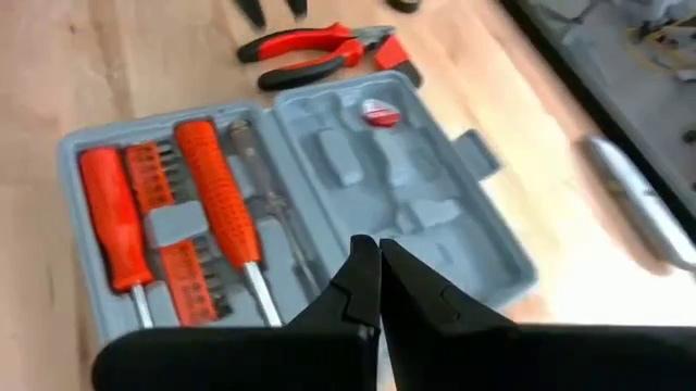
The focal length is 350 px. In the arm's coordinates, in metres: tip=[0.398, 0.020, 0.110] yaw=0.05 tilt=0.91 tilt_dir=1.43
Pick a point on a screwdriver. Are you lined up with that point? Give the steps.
Screwdriver: at (107, 190)
Where the gripper would land if lowered straight down: (314, 324)
Error right in the image ≈ -0.128 m
Error up in the image ≈ 0.063 m
Image right, in the arm's axes = (cos(yaw), sin(yaw)) = (cos(0.05), sin(0.05)) = (0.999, 0.050)
Image up, in the arm's axes = (-sin(yaw), cos(yaw)) = (-0.050, 0.999)
Move = error right × image right + error up × image up = -0.128 × (0.999, 0.050) + 0.063 × (-0.050, 0.999) = (-0.131, 0.057) m
New position = tip + move = (0.398, 0.020) + (-0.131, 0.057) = (0.267, 0.077) m
Distance to move = √((-0.131)² + 0.057²) = 0.143 m
Lined up (within 0.02 m)? 0.143 ≥ 0.02, so no
